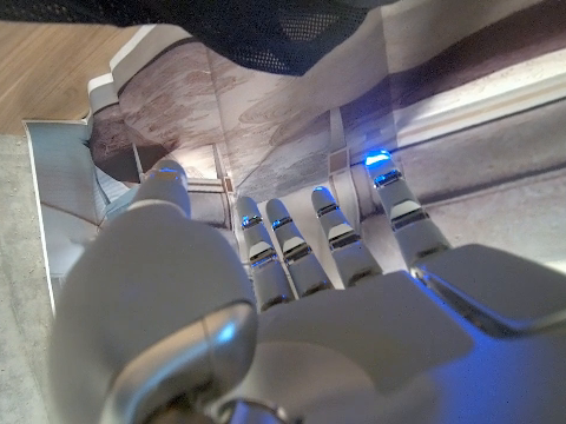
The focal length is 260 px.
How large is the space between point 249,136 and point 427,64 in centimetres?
22.6

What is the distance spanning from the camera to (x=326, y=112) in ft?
1.07

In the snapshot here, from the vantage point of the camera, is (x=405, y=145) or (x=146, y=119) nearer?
(x=405, y=145)

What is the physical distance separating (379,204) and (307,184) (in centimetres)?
9.4

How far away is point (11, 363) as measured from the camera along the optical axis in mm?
531

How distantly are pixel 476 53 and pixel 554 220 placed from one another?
0.14 meters

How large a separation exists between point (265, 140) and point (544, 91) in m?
0.27

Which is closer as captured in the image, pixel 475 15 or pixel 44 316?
pixel 475 15

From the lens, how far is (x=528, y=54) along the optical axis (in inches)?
8.64

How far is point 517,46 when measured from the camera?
22.1 centimetres

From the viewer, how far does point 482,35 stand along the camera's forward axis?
0.23 meters

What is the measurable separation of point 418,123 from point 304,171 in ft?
0.43

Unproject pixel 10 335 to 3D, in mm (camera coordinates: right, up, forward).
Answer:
(-650, -269, 536)

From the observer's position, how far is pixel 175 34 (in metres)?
0.39

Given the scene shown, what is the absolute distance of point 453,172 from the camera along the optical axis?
249 millimetres

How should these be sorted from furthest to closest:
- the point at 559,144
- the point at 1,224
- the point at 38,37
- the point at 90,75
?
the point at 1,224
the point at 90,75
the point at 38,37
the point at 559,144

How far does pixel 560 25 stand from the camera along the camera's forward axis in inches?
8.36

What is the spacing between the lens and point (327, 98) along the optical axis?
0.33 meters

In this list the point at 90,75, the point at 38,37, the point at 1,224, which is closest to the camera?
the point at 38,37

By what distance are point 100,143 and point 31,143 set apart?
0.18 m

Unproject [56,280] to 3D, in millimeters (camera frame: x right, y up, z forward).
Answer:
(-526, -146, 539)

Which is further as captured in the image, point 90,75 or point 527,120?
point 90,75

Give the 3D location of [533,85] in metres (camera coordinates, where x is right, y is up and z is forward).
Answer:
(0.185, 0.087, 0.225)
